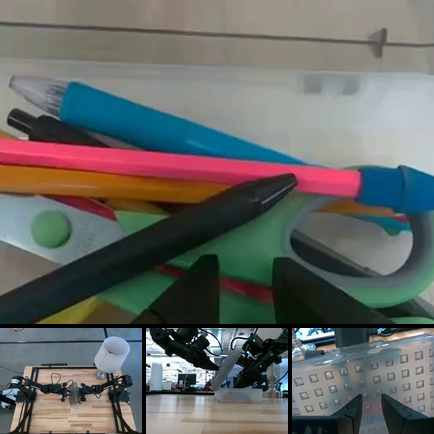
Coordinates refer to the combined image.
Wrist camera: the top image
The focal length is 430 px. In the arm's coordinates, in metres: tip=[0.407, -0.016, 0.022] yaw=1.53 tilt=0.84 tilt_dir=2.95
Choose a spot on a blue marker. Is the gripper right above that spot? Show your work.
Blue marker: at (165, 125)
Going straight down, the gripper lands at: (247, 273)
Gap right in the image ~ -0.022 m
Gap up in the image ~ 0.045 m
Image right, in the arm's axes = (cos(yaw), sin(yaw)) = (cos(1.53), sin(1.53)) = (0.041, 0.999)
Image up, in the arm's axes = (-sin(yaw), cos(yaw)) = (-0.999, 0.041)
Move = gap right * image right + gap up * image up = -0.022 * (0.041, 0.999) + 0.045 * (-0.999, 0.041) = (-0.046, -0.020) m
Goal = tip + move = (0.407, -0.016) + (-0.046, -0.020) = (0.361, -0.036) m
Length of the move = sqrt((-0.046)**2 + (-0.020)**2) = 0.050 m
Lined up (within 0.02 m)? 0.050 >= 0.02, so no
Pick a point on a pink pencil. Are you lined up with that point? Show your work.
Pink pencil: at (112, 163)
Going straight down, the gripper lands at: (247, 273)
Gap right in the image ~ -0.036 m
Gap up in the image ~ 0.028 m
Image right, in the arm's axes = (cos(yaw), sin(yaw)) = (cos(1.53), sin(1.53)) = (0.041, 0.999)
Image up, in the arm's axes = (-sin(yaw), cos(yaw)) = (-0.999, 0.041)
Move = gap right * image right + gap up * image up = -0.036 * (0.041, 0.999) + 0.028 * (-0.999, 0.041) = (-0.029, -0.035) m
Goal = tip + move = (0.407, -0.016) + (-0.029, -0.035) = (0.378, -0.051) m
Length of the move = sqrt((-0.029)**2 + (-0.035)**2) = 0.045 m
Lined up (within 0.02 m)? 0.045 >= 0.02, so no
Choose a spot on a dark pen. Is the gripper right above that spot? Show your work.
Dark pen: at (112, 262)
Going straight down, the gripper lands at: (247, 273)
Gap right in the image ~ -0.033 m
Gap up in the image ~ 0.000 m
Image right, in the arm's axes = (cos(yaw), sin(yaw)) = (cos(1.53), sin(1.53)) = (0.041, 0.999)
Image up, in the arm's axes = (-sin(yaw), cos(yaw)) = (-0.999, 0.041)
Move = gap right * image right + gap up * image up = -0.033 * (0.041, 0.999) + 0.000 * (-0.999, 0.041) = (-0.001, -0.033) m
Goal = tip + move = (0.407, -0.016) + (-0.001, -0.033) = (0.406, -0.049) m
Length of the move = sqrt((-0.001)**2 + (-0.033)**2) = 0.033 m
Lined up (within 0.02 m)? 0.033 >= 0.02, so no
